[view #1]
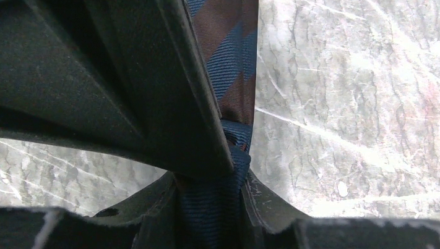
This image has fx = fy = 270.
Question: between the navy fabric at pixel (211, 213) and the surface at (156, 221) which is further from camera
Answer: the navy fabric at pixel (211, 213)

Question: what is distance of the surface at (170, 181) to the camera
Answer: 10.5cm

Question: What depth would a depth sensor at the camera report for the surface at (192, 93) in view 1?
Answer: 7.1cm

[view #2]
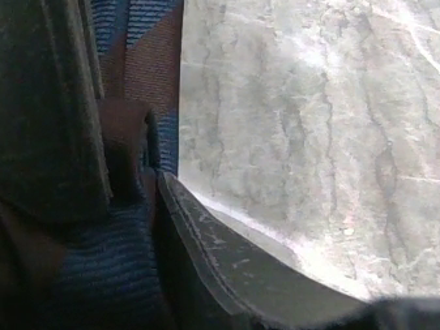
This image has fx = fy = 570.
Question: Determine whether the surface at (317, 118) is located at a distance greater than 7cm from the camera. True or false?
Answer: true

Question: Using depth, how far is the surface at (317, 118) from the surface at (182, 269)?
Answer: 7.7cm

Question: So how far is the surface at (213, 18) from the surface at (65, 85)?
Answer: 9.4cm

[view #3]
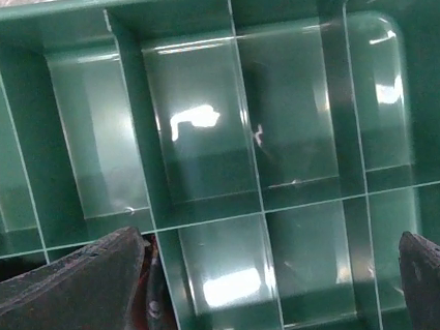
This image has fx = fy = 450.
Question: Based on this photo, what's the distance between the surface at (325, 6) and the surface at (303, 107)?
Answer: 6.7cm

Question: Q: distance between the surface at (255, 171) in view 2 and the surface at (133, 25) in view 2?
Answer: 5.3cm

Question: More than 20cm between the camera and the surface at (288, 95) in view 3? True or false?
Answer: true

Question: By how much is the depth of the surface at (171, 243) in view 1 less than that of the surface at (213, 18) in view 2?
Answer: 7.7cm

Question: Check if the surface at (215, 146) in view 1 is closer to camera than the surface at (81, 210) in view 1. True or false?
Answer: true

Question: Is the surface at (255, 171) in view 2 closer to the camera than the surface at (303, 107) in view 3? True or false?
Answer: true

